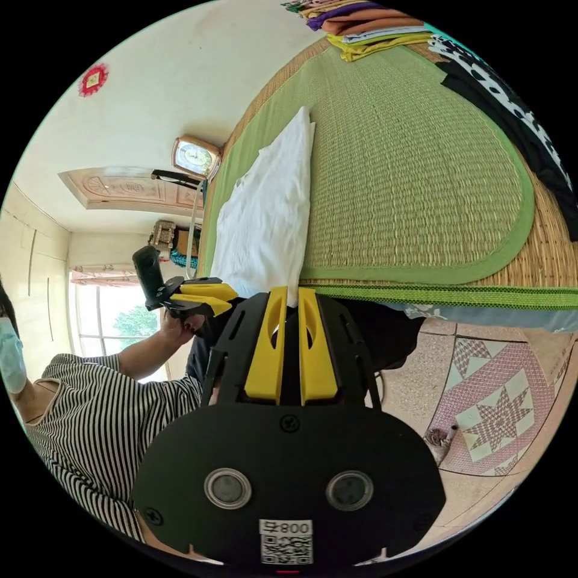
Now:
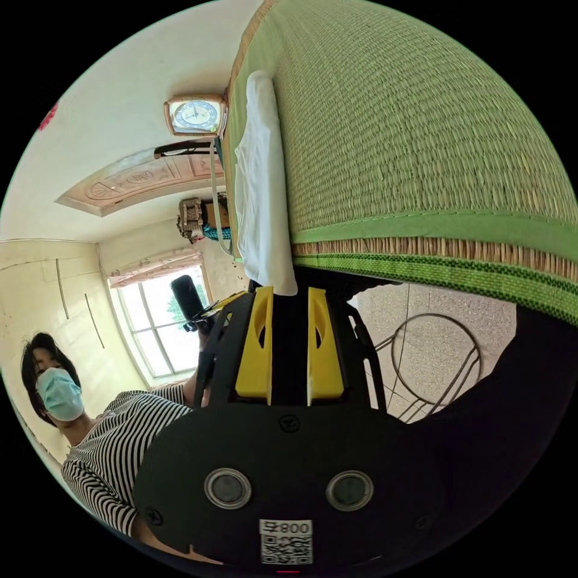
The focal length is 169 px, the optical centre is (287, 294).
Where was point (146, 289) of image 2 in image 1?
[102, 296]
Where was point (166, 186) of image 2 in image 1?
[150, 204]
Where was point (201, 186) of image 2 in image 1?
[180, 213]
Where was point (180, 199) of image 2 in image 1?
[158, 219]
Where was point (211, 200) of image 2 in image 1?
[186, 228]
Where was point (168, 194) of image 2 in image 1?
[149, 211]
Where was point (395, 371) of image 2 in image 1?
hidden
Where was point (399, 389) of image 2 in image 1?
hidden
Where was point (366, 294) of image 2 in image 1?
hidden
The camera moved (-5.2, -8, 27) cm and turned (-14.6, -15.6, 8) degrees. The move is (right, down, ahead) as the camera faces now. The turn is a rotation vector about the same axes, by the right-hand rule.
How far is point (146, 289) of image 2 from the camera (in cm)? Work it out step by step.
In image 1: (102, 296)
Lens distortion: too large to triangulate
Depth ≈ 308.5 cm
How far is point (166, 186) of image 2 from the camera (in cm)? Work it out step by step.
In image 1: (150, 204)
Lens distortion: too large to triangulate
Depth ≈ 186.3 cm
